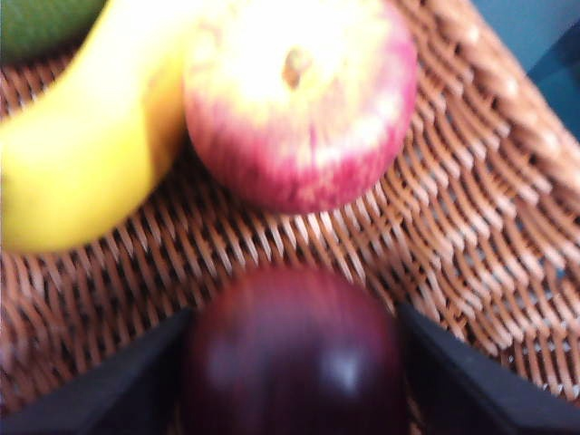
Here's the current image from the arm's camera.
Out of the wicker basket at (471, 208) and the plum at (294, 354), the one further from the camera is the wicker basket.
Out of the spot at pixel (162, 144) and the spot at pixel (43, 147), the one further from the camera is the spot at pixel (162, 144).
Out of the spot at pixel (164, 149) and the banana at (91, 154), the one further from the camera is the spot at pixel (164, 149).
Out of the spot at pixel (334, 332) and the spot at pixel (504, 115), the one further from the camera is the spot at pixel (504, 115).
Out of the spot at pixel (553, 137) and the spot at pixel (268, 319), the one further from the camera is the spot at pixel (553, 137).
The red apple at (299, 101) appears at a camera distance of 10 cm.
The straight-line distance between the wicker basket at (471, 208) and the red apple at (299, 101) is 7 cm.
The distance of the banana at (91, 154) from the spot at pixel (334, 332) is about 7 cm.
